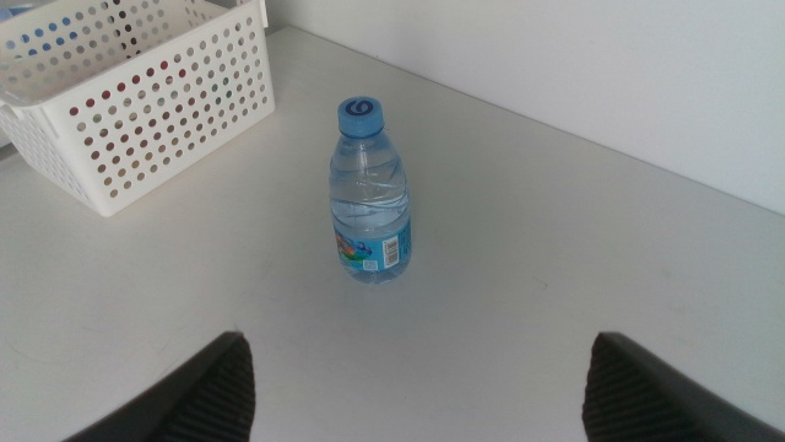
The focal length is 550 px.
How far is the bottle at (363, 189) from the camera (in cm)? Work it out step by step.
Physical size ≈ 6.0 cm
Opposite edges: (330, 191), (409, 187)
Size in the image = √((409 - 330)² + (191 - 187)²) = 79 px
Distance from the camera = focal length · physical size / size in the image = 550 · 6.0 / 79 = 41.8 cm
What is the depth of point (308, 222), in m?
0.54
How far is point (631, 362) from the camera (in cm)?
9.9
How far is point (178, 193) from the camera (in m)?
0.57
